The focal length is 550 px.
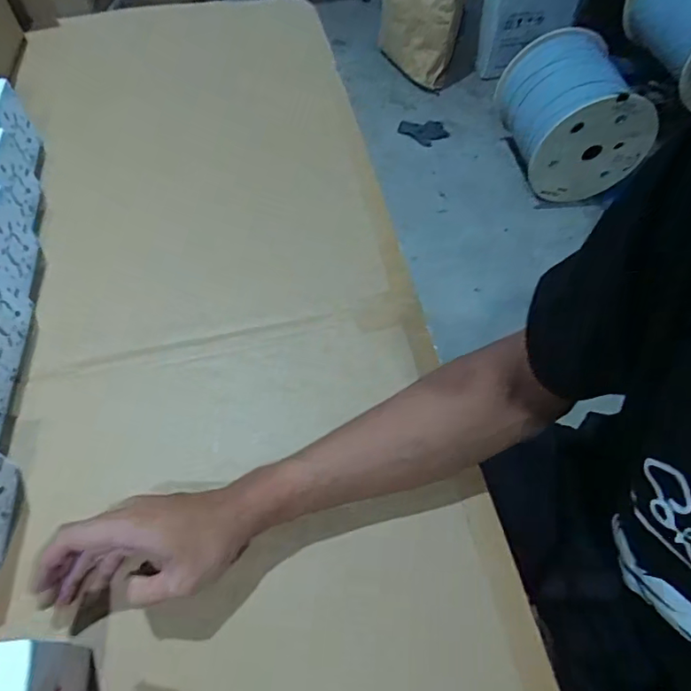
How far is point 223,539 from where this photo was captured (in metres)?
0.40

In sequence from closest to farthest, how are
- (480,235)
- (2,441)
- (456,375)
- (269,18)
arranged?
1. (456,375)
2. (2,441)
3. (269,18)
4. (480,235)

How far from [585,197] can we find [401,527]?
4.814 feet

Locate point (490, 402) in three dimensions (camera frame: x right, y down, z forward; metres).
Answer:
(0.111, 0.044, 0.422)

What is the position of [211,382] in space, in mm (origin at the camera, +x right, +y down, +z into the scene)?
(-131, 36, 534)

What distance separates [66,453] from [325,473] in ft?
0.82

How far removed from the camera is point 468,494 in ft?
1.49

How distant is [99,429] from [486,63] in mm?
1902

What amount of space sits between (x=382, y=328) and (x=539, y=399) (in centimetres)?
17.4

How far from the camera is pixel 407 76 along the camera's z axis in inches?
75.79

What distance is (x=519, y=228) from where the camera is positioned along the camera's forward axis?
1611mm

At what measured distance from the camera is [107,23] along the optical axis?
864 millimetres

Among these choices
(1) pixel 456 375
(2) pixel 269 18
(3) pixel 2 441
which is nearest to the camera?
(1) pixel 456 375

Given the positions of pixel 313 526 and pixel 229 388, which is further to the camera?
pixel 229 388

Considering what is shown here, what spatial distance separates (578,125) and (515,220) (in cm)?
29.8

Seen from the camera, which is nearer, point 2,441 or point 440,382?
point 440,382

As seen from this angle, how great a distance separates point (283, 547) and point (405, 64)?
6.216ft

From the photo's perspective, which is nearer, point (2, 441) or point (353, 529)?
point (353, 529)

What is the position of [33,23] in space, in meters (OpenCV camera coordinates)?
(-0.474, -0.489, 0.832)

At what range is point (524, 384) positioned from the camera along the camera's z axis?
0.42 metres

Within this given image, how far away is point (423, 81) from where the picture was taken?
76.31 inches

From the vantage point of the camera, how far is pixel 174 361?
53.9cm

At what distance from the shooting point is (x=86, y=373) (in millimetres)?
534
